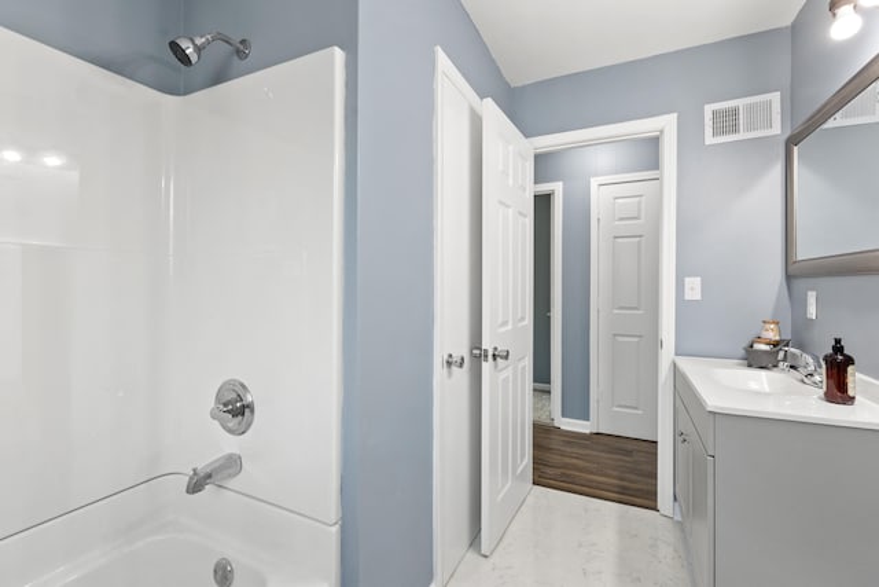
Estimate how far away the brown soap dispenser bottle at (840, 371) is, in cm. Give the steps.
Endpoints: (838, 337), (839, 404)
True size ~ 21.8 cm
Size in pixels = sqrt((839 - 838)**2 + (404 - 337)**2) = 67 px
Focal length ~ 410 px
Depth = focal length * true size / size in pixels = 410 * 21.8 / 67 = 133.4 cm
